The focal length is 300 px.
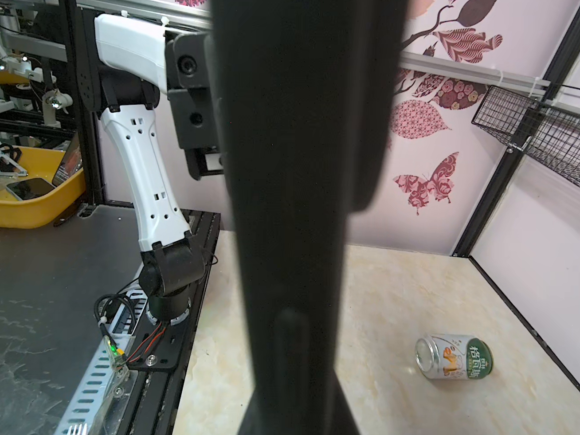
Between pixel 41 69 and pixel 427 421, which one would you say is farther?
pixel 41 69

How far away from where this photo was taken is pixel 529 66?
0.664 meters

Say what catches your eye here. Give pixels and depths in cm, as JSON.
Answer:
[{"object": "drink can", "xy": [454, 356], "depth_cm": 49.5}]

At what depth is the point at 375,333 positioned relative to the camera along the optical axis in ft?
1.904

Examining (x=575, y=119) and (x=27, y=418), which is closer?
(x=27, y=418)

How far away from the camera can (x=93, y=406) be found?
15.80 inches

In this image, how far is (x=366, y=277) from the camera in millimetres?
705

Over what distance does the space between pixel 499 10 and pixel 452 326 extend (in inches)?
25.14

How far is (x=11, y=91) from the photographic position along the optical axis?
1019 mm

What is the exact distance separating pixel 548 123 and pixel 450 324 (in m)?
0.503

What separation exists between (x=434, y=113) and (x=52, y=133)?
3.834 feet

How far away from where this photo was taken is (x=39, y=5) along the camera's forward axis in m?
0.635

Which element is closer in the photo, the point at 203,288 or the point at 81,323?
the point at 81,323

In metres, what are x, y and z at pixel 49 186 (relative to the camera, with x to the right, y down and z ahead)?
(-0.589, -0.074, 0.740)

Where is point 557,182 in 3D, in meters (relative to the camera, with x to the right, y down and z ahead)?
(0.616, -0.078, 0.668)

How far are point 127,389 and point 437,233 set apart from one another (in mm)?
831

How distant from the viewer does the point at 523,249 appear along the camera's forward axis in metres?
0.734

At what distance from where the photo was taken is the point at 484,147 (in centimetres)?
76.1
